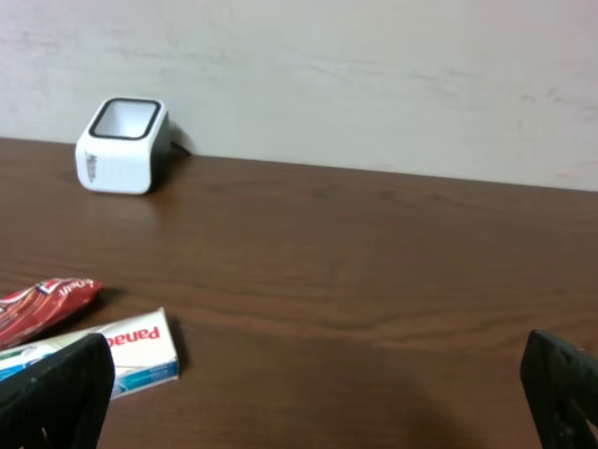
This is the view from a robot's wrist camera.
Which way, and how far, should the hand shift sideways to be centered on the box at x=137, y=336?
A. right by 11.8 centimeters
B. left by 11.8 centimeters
B
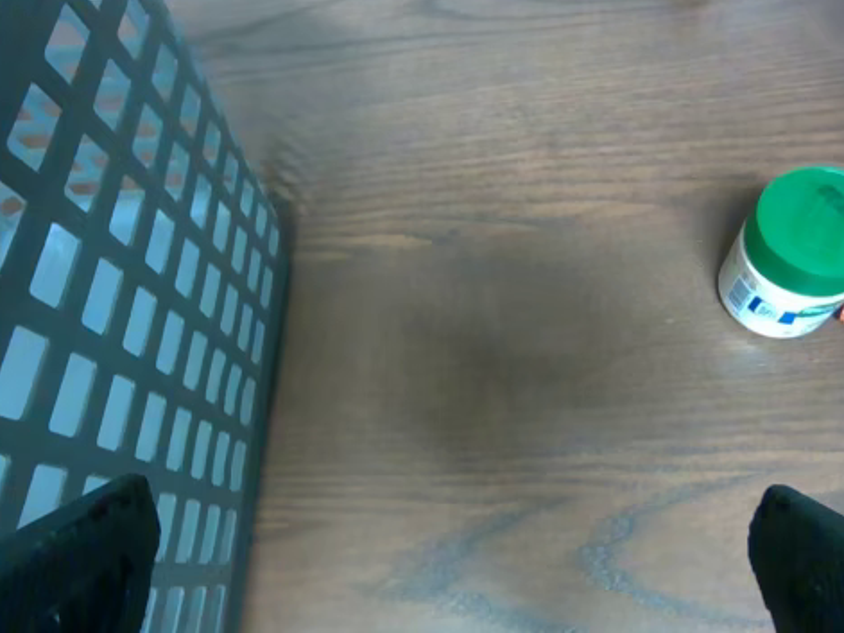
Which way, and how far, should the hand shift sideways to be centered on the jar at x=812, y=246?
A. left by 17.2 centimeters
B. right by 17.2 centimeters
B
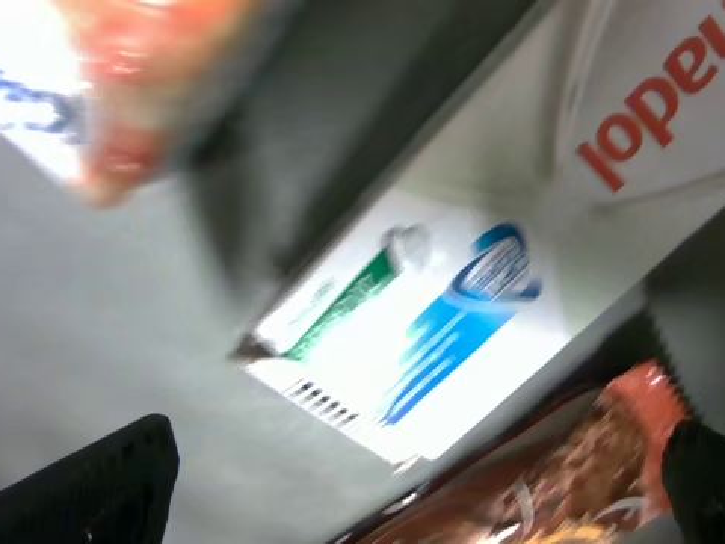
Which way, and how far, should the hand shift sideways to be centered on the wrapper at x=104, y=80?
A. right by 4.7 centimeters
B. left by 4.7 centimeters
B
